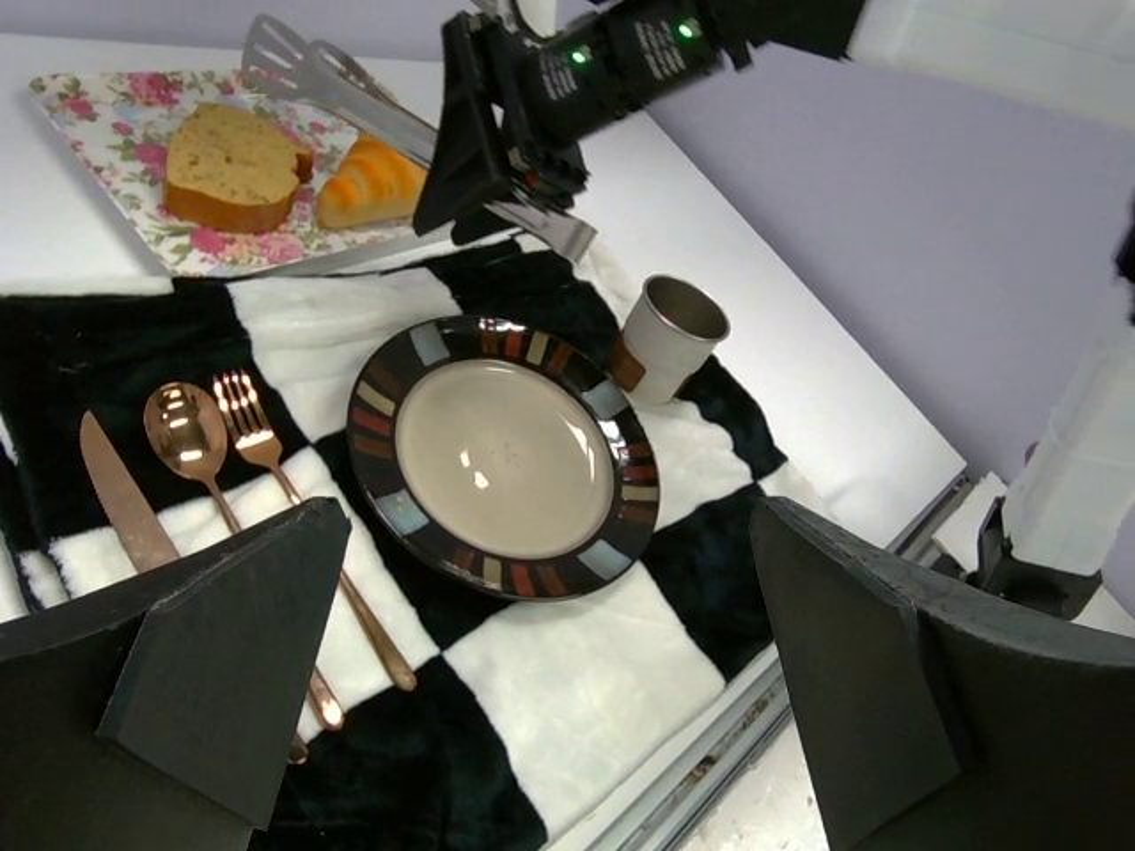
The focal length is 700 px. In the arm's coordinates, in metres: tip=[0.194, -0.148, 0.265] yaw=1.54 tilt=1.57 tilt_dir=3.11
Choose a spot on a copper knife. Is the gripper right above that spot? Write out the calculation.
Copper knife: pixel (139, 530)
Spot straight below the gripper: (335, 772)
Error right in the image: about -0.117 m
Error up in the image: about 0.099 m
Image right, in the arm's axes = (cos(yaw), sin(yaw)) = (cos(1.54), sin(1.54)) = (0.031, 1.000)
Image up, in the arm's axes = (-sin(yaw), cos(yaw)) = (-1.000, 0.031)
Move = error right * image right + error up * image up = -0.117 * (0.031, 1.000) + 0.099 * (-1.000, 0.031) = (-0.103, -0.114) m
Goal = tip + move = (0.194, -0.148) + (-0.103, -0.114) = (0.091, -0.262) m
Length of the move = sqrt((-0.103)^2 + (-0.114)^2) = 0.154 m
Lined up (within 0.02 m)? 0.154 >= 0.02, so no
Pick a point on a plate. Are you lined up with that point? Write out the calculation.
Plate: pixel (502, 456)
Spot straight below the gripper: (335, 772)
Error right in the image: about 0.071 m
Error up in the image: about 0.206 m
Image right, in the arm's axes = (cos(yaw), sin(yaw)) = (cos(1.54), sin(1.54)) = (0.031, 1.000)
Image up, in the arm's axes = (-sin(yaw), cos(yaw)) = (-1.000, 0.031)
Move = error right * image right + error up * image up = 0.071 * (0.031, 1.000) + 0.206 * (-1.000, 0.031) = (-0.204, 0.077) m
Goal = tip + move = (0.194, -0.148) + (-0.204, 0.077) = (-0.010, -0.071) m
Length of the move = sqrt((-0.204)^2 + 0.077^2) = 0.218 m
Lined up (within 0.02 m)? 0.218 >= 0.02, so no
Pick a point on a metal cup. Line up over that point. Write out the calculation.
Metal cup: pixel (676, 327)
Spot straight below the gripper: (335, 772)
Error right in the image: about 0.196 m
Error up in the image: about 0.346 m
Image right, in the arm's axes = (cos(yaw), sin(yaw)) = (cos(1.54), sin(1.54)) = (0.031, 1.000)
Image up, in the arm's axes = (-sin(yaw), cos(yaw)) = (-1.000, 0.031)
Move = error right * image right + error up * image up = 0.196 * (0.031, 1.000) + 0.346 * (-1.000, 0.031) = (-0.340, 0.207) m
Goal = tip + move = (0.194, -0.148) + (-0.340, 0.207) = (-0.146, 0.059) m
Length of the move = sqrt((-0.340)^2 + 0.207^2) = 0.398 m
Lined up before the move (within 0.02 m)? 0.398 >= 0.02, so no
